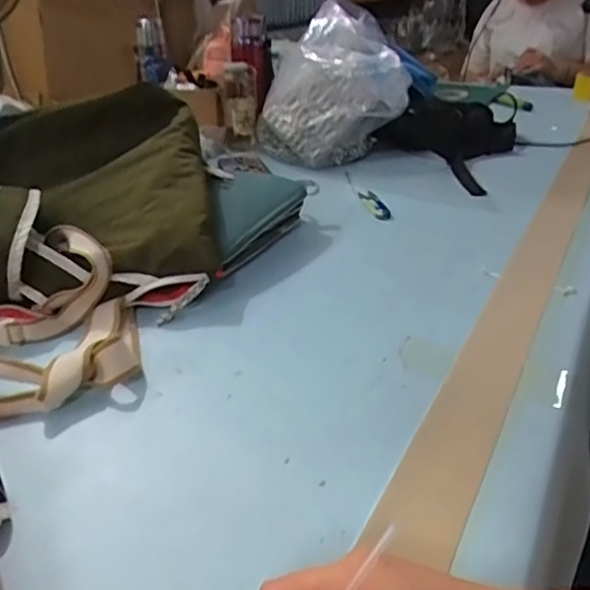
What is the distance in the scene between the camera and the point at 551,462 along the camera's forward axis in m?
0.440

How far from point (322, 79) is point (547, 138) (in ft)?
1.555

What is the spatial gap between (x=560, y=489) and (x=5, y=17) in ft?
6.249

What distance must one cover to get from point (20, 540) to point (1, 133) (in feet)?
1.880

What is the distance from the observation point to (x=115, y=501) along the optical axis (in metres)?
0.400

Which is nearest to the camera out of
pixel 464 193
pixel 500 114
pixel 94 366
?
pixel 94 366

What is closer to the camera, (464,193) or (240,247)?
(240,247)

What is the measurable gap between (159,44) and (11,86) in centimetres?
103.1

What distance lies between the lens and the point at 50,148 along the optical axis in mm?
774

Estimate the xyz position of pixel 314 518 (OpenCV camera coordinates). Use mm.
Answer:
(13, 149, 385)

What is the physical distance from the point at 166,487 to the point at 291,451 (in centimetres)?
9.4

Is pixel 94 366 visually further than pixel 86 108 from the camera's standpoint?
No

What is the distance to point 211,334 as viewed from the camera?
0.581 meters

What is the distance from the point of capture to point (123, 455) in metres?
0.439

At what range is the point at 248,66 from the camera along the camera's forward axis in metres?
0.988

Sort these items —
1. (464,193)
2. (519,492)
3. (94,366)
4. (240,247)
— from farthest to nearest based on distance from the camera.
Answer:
(464,193) > (240,247) > (94,366) > (519,492)

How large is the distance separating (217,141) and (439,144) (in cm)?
38.9

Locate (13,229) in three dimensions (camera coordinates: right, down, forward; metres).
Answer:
(-0.282, -0.065, 0.583)

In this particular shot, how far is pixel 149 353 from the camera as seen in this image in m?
0.549

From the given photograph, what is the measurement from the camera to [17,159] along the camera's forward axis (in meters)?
0.781

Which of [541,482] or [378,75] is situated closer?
[541,482]

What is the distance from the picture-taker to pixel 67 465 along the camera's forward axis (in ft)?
1.412

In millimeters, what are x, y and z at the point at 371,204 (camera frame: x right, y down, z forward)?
(111, -132, 840)
